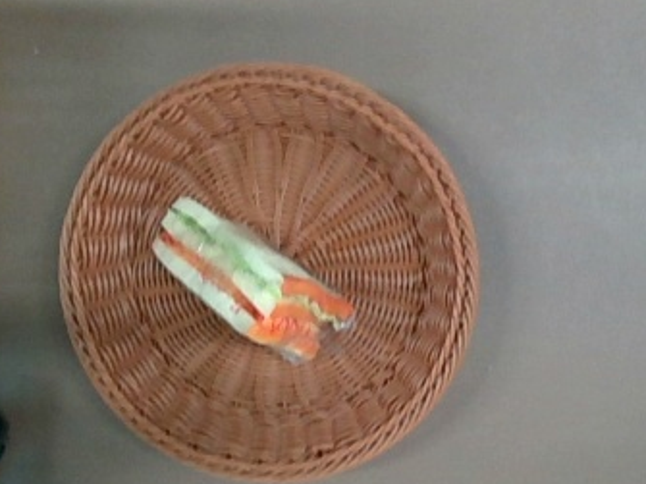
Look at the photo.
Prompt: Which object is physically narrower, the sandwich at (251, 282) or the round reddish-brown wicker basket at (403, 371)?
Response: The sandwich.

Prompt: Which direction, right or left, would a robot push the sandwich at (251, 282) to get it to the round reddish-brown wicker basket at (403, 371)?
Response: Right.

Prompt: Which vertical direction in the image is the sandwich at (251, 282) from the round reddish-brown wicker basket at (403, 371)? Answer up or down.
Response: Up.

